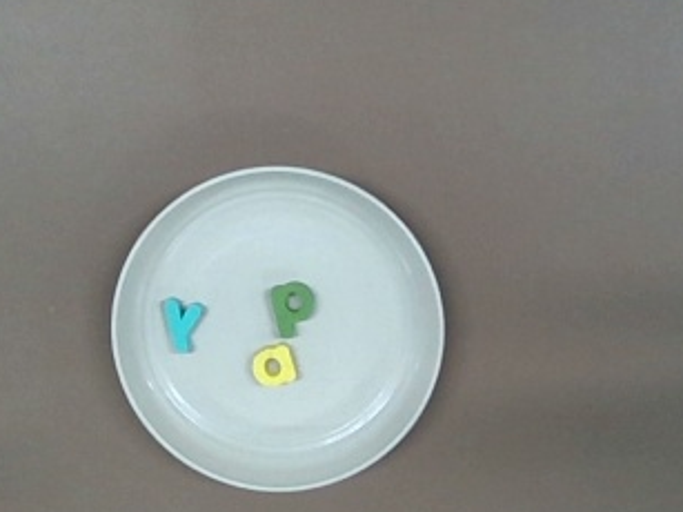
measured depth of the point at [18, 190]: 520mm
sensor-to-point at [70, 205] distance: 522mm
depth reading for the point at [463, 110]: 516mm
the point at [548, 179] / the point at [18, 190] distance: 322mm
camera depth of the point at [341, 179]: 521mm
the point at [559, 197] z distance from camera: 524mm
